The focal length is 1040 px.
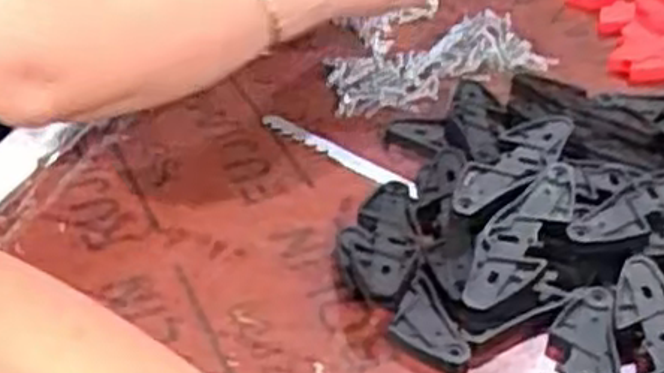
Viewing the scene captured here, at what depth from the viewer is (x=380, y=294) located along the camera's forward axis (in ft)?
2.016

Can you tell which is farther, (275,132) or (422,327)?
(275,132)

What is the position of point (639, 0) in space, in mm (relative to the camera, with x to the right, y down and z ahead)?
(271, -164, 909)

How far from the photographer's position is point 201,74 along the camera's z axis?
0.673 metres

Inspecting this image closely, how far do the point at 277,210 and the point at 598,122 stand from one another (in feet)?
0.801

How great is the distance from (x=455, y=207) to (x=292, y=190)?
129 mm

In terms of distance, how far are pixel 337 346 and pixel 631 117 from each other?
30.3cm

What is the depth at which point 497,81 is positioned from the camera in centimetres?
84.2

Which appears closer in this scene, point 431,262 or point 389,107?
point 431,262

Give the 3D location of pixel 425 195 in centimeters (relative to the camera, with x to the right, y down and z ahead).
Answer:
(6.3, 0.6, 70.2)

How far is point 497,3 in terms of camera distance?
0.923 meters

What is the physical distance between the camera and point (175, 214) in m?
0.705

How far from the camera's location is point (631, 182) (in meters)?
0.677

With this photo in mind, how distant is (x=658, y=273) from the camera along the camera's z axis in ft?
2.026

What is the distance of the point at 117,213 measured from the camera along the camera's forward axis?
711 mm

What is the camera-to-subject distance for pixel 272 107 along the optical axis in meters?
0.817

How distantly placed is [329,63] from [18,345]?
56.3cm

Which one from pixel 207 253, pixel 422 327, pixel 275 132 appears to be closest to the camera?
pixel 422 327

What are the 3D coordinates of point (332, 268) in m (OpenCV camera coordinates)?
(0.001, 0.052, 0.661)

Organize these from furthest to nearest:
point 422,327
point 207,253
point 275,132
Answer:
point 275,132
point 207,253
point 422,327

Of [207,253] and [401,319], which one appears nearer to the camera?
[401,319]

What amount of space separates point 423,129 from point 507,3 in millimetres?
218

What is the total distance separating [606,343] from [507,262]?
0.245 feet
